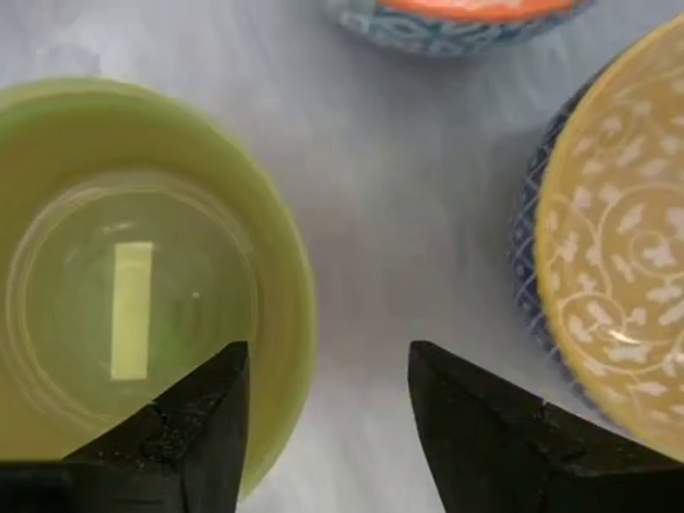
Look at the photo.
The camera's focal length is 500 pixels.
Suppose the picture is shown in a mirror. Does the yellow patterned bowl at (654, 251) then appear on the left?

Yes

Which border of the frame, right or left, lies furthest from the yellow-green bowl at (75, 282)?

Right

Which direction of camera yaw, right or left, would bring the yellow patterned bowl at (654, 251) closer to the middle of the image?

Right

